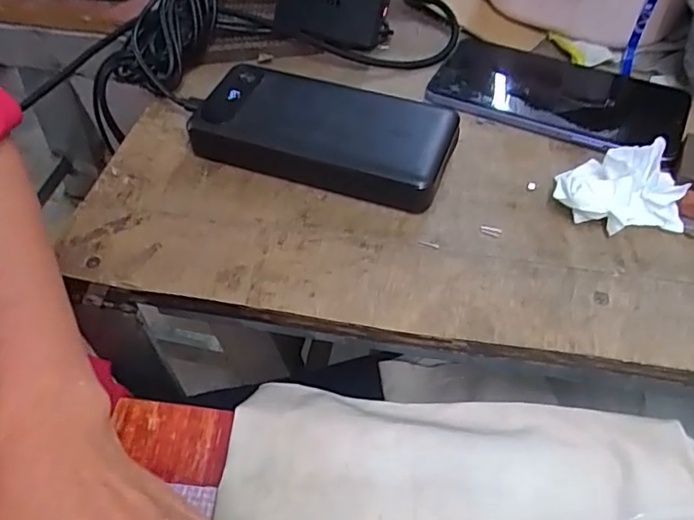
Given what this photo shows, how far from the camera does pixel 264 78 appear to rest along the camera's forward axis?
14.84 inches

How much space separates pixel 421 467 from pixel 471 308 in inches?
3.20

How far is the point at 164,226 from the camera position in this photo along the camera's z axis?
331 millimetres

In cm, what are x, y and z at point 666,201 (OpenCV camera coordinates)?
(17.6, -3.2, 31.8)

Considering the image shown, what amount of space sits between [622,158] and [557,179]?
0.039 meters

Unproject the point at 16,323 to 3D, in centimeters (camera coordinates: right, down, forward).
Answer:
(-13.4, 2.6, 23.4)

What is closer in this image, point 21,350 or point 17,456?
point 17,456

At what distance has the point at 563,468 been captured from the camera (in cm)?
27.5

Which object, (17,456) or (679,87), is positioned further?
(679,87)

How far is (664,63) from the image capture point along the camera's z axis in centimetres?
40.5

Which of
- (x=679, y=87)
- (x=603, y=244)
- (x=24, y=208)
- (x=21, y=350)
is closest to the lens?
(x=21, y=350)

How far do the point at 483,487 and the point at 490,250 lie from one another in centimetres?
12.2

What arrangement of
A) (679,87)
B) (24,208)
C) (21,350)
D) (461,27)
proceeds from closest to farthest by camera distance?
(21,350), (24,208), (679,87), (461,27)

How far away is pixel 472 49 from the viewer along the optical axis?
0.430 meters

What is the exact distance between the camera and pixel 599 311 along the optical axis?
291 millimetres

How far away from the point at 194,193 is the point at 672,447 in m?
0.288

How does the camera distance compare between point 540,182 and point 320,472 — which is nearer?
point 320,472

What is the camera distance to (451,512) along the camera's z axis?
10.16 inches

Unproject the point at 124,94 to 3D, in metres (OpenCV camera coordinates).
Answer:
(-0.232, -0.173, 0.603)

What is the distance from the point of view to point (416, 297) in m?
0.298

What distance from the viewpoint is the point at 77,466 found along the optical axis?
0.688ft

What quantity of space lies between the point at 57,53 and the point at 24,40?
0.044m

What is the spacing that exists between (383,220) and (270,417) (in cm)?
12.5
